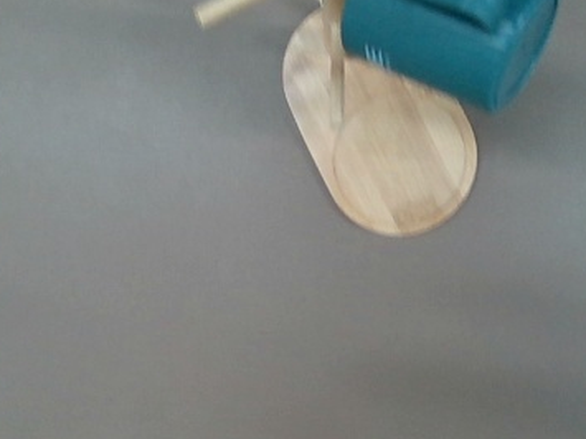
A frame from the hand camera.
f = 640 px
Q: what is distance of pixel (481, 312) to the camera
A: Roughly 0.603 m.
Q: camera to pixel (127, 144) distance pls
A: Maybe 0.614 m.
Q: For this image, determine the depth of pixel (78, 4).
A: Pixel (78, 4) sits about 0.613 m away.
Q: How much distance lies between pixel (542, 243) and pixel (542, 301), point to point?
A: approx 0.054 m
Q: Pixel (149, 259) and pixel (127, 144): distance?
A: Roughly 0.112 m in a straight line.
